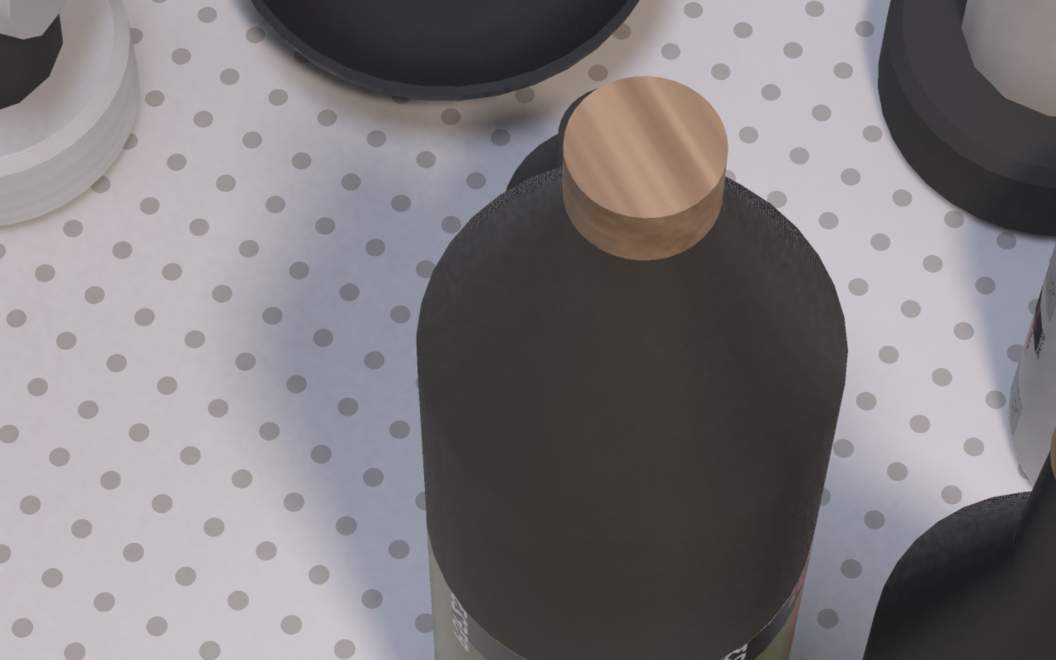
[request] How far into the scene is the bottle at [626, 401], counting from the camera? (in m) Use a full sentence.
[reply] The bottle at [626, 401] has a depth from the camera of 0.609 meters.
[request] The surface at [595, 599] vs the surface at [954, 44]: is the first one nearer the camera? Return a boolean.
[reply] true
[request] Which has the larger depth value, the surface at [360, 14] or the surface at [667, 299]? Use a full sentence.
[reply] Looking at the surface at [360, 14] and the surface at [667, 299], the one further back is the surface at [360, 14].
